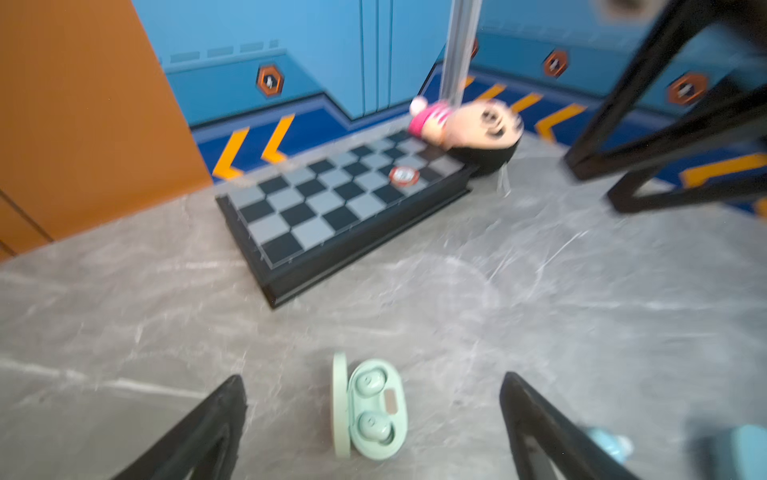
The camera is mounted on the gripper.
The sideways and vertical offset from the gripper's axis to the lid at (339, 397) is 2.2 cm left and 8.5 cm down.
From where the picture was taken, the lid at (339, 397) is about 18.2 cm away.
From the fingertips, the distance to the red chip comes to 29.8 cm.
